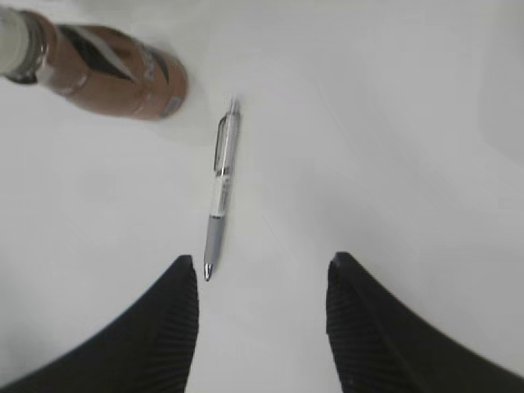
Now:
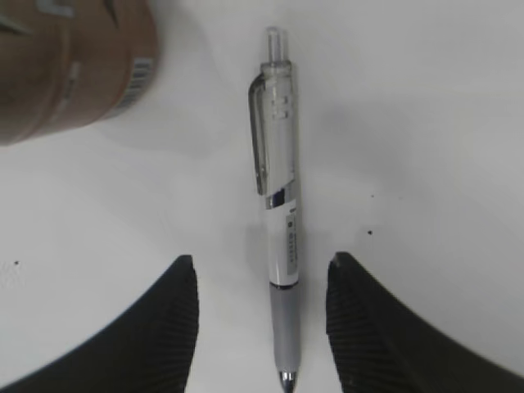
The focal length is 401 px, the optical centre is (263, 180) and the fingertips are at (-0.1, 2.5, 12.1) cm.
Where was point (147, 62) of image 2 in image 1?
[177, 100]
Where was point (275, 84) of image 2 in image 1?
[230, 121]
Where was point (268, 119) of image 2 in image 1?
[224, 136]
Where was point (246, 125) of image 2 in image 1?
[215, 138]
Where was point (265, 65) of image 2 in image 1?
[228, 113]
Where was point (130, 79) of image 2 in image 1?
[168, 105]
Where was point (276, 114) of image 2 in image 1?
[227, 134]
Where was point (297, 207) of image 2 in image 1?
[230, 180]
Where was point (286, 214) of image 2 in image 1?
[223, 180]
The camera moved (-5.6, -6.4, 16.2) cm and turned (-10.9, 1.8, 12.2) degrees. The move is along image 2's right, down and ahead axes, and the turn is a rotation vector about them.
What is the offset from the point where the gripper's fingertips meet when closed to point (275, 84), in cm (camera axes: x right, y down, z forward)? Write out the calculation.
Match in image 1: (230, 121)
Lens distortion: small
Corrected for the turn = (230, 121) rotated by (10.9, -1.8, -12.2) degrees = (195, 50)
Parallax in x = 195 - 275 = -80 px
Pixels from centre = 195 - 263 = -68 px
Depth = (focal length × move right - pixels from centre × move ahead) / parallax = (401 × (-5.6) - (-68) × 16.2) / (-80) = (-2245.6 - (-1101.6)) / (-80) = -1144 / (-80) = 14.3 cm
Right of the camera = (x - centre x) × depth / focal length = (275 - 263) × 14.3 / 401 = 0.4 cm
Down from the camera = (y - centre y) × depth / focal length = (84 - 180) × 14.3 / 401 = -3.4 cm
From the fingertips = (right, down, depth) - fingertips = (0.4, -3.4, 14.3) - (-0.1, 2.5, 12.1) = (0.5, -5.9, 2.2) cm
Between the fingers? no
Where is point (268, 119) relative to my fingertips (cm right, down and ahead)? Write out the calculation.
Match in image 1: (224, 136)
Lens distortion: small
Corrected for the turn = (224, 136) rotated by (10.9, -1.8, -12.2) degrees = (192, 68)
Parallax in x = 192 - 268 = -76 px
Pixels from centre = 192 - 263 = -71 px
Depth = (focal length × move right - pixels from centre × move ahead) / parallax = (401 × (-5.6) - (-71) × 16.2) / (-76) = (-2245.6 - (-1150.2)) / (-76) = -1095.4 / (-76) = 14.4 cm
Right of the camera = (x - centre x) × depth / focal length = (268 - 263) × 14.4 / 401 = 0.2 cm
Down from the camera = (y - centre y) × depth / focal length = (119 - 180) × 14.4 / 401 = -2.2 cm
From the fingertips = (right, down, depth) - fingertips = (0.2, -2.2, 14.4) - (-0.1, 2.5, 12.1) = (0.3, -4.7, 2.3) cm
Between the fingers? no
